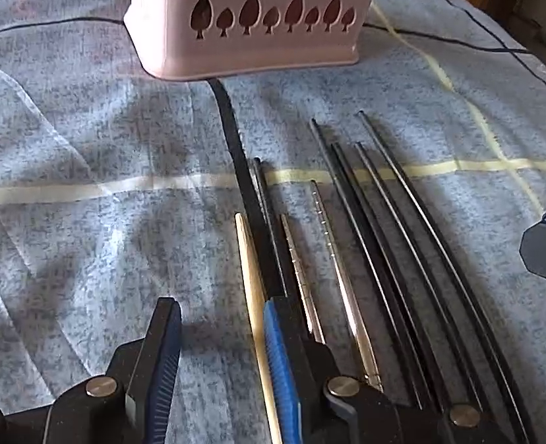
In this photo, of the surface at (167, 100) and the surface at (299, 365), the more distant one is the surface at (167, 100).
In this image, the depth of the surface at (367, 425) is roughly 7.0 cm.
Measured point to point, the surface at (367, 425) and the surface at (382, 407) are 0.6 cm apart.
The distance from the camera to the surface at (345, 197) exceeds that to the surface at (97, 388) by 10.1 cm.
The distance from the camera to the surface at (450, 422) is 6.9 cm.
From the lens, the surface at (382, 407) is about 7.4 cm away.
